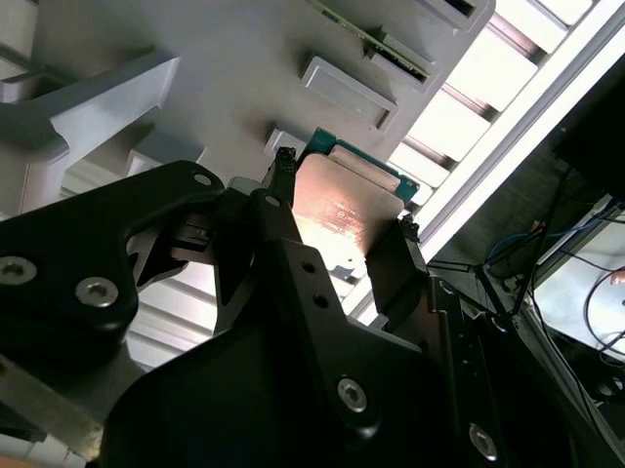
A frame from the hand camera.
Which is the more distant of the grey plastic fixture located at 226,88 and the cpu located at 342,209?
The grey plastic fixture
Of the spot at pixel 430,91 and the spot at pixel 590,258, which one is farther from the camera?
The spot at pixel 590,258
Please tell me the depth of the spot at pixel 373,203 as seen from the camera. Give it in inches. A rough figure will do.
About 6in
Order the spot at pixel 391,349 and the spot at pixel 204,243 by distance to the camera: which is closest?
The spot at pixel 391,349
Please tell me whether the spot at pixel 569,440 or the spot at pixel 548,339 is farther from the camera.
The spot at pixel 548,339
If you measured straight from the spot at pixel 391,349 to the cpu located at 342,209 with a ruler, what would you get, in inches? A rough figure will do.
About 3in
